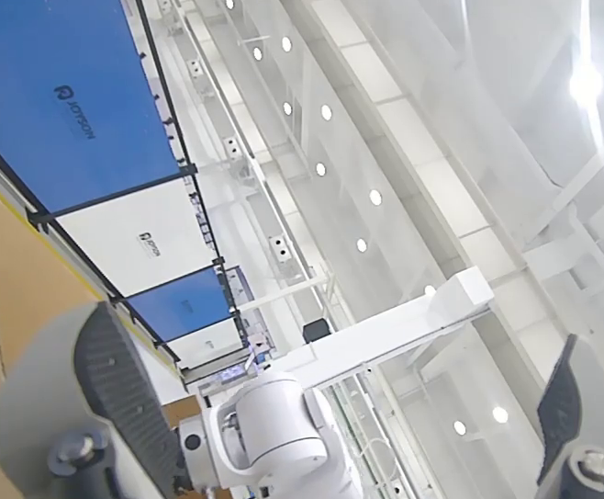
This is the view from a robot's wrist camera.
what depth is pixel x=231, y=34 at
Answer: 9.60 metres
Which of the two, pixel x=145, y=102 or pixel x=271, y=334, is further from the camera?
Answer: pixel x=271, y=334
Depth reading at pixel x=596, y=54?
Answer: 4.49 metres
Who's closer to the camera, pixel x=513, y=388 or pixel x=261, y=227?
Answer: pixel x=513, y=388
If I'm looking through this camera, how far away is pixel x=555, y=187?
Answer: 5.22 metres
